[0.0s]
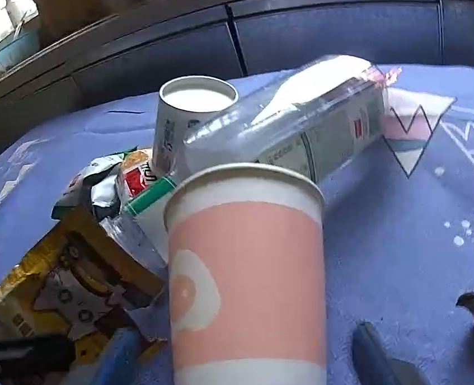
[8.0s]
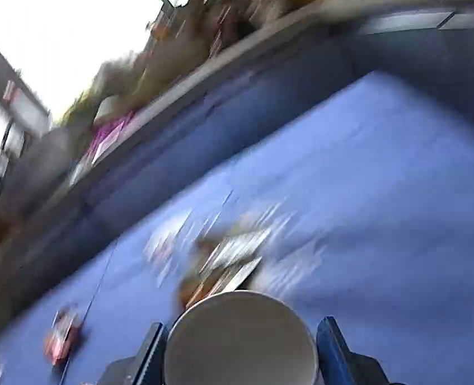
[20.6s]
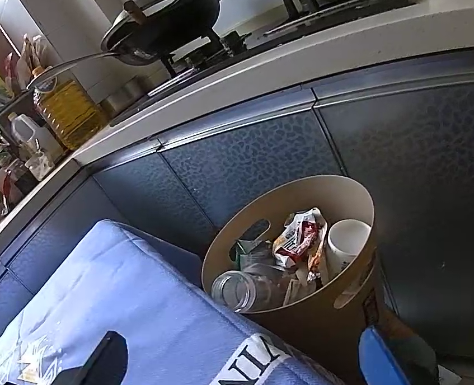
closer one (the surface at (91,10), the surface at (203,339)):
The surface at (203,339).
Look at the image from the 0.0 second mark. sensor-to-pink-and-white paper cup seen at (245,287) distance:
0.096 m.
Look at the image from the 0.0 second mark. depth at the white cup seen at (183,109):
0.204 m.
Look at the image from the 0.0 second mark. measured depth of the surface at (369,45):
0.555 m.
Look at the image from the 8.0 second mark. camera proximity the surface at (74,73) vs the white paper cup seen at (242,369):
The white paper cup seen at (242,369).
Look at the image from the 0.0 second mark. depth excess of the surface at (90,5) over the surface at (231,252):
0.895 m.
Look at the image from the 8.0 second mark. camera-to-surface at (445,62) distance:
0.499 m.
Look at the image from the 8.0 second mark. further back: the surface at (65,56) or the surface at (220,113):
The surface at (65,56).
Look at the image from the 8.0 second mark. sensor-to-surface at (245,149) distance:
0.828 m.
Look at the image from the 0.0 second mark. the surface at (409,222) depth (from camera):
0.164 m.
